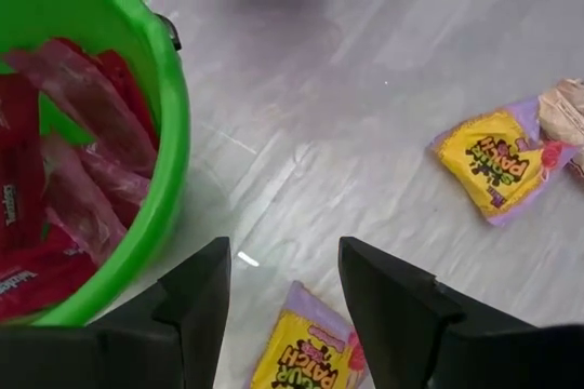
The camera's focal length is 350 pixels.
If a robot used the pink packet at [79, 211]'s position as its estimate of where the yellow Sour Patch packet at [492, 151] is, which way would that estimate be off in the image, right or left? left
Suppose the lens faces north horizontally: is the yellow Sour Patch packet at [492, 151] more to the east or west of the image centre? east
